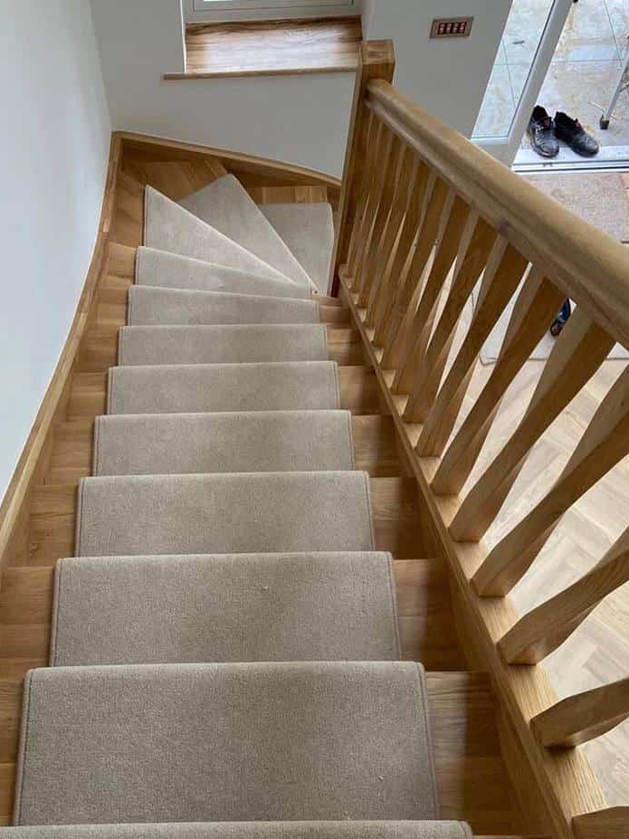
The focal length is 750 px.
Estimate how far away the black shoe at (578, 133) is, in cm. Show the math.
Edge pixels: (555, 113), (595, 155)
Actual size parallel to the image plane ≈ 36.1 cm
Size in pixels = √((595 - 555)² + (155 - 113)²) = 58 px
Depth = focal length · actual size / size in pixels = 750 · 36.1 / 58 = 466.8 cm
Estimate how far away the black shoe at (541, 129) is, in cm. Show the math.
Edge pixels: (535, 105), (548, 158)
Actual size parallel to the image plane ≈ 34.0 cm
Size in pixels = √((548 - 535)² + (158 - 105)²) = 55 px
Depth = focal length · actual size / size in pixels = 750 · 34.0 / 55 = 463.6 cm
